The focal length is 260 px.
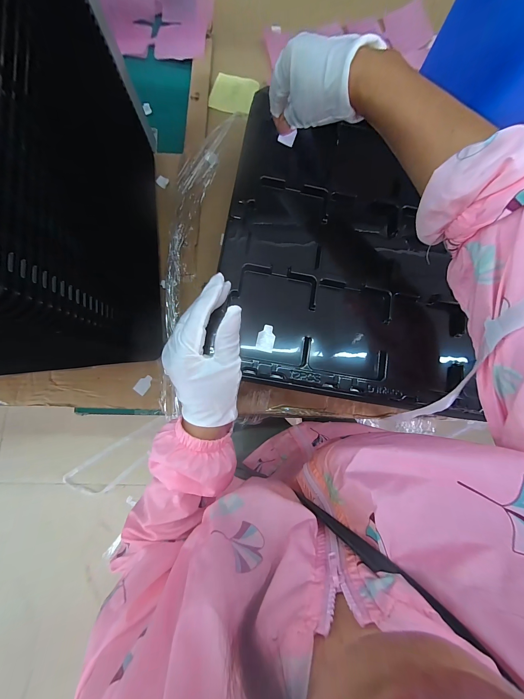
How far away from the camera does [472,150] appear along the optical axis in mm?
178

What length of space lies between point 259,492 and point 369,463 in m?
0.114

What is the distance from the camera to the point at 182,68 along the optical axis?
0.479 metres

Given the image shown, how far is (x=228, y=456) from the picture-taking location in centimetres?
28.6

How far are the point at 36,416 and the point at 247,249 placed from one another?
1357mm

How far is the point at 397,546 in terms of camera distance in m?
0.182

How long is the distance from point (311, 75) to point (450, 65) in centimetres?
29.1

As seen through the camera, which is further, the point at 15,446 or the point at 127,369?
the point at 15,446

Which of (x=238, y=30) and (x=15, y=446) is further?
(x=15, y=446)

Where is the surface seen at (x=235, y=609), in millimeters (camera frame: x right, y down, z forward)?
(-17, 169, 171)

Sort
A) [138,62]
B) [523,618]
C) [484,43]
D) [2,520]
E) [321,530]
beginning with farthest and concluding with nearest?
[2,520] > [138,62] > [484,43] > [321,530] > [523,618]

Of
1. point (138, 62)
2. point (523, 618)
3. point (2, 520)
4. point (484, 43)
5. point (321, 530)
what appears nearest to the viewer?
point (523, 618)

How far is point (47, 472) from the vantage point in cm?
116.8

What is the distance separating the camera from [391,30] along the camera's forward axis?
0.493m

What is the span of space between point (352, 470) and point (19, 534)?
1.499m

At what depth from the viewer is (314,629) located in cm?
14.9

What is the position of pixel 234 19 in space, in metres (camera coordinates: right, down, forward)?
(-0.050, -0.592, 0.473)

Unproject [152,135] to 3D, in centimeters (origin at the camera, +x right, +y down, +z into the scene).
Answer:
(-17.8, -35.0, 43.1)

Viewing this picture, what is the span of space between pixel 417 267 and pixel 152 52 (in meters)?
0.594

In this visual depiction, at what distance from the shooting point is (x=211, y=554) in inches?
8.00

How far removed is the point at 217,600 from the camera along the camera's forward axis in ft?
0.569

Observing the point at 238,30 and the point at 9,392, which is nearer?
the point at 9,392

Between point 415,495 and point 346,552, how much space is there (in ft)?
0.223
